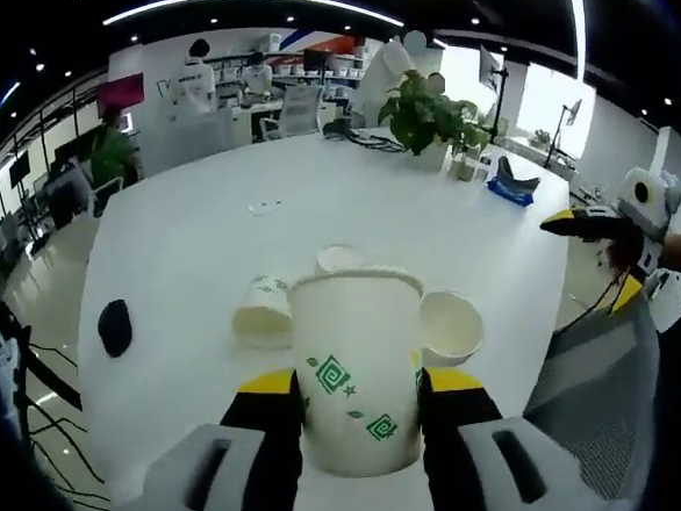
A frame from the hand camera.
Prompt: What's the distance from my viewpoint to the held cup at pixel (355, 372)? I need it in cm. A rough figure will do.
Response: 8 cm

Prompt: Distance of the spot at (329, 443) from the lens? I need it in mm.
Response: 74 mm

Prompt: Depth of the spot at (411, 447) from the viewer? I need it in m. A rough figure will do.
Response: 0.07 m

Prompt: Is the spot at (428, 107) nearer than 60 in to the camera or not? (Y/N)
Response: Y

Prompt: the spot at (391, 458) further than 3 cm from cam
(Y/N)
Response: Y

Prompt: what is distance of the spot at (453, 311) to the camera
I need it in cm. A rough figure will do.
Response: 21 cm

